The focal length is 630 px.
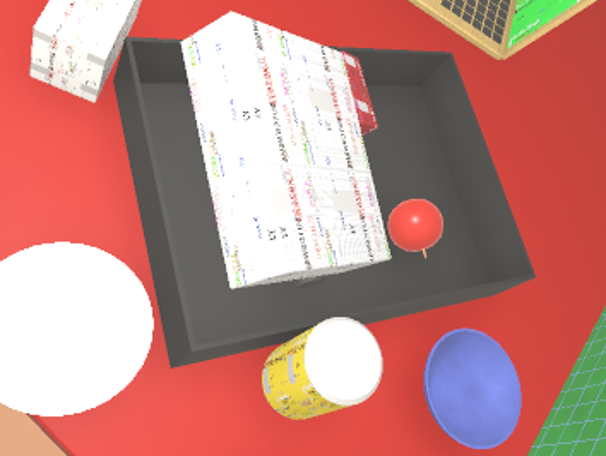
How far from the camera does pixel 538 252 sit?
2.698 ft

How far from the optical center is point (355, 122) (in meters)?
0.608

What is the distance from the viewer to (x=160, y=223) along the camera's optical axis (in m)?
0.563

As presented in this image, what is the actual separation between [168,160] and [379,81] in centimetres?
30.0

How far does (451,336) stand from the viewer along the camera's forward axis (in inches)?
26.91

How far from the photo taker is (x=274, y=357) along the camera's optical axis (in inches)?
23.39

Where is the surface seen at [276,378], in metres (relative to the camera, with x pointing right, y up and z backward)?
(-0.023, -0.134, -0.575)

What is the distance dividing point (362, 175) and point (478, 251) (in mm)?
257

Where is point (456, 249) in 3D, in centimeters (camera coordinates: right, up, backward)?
(18.8, -2.6, -76.4)

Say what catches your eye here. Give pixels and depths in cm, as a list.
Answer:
- box [281, 153]: 50.3 cm

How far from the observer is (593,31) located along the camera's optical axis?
107.4cm

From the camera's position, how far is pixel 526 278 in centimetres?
69.5

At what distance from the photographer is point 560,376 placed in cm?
76.1
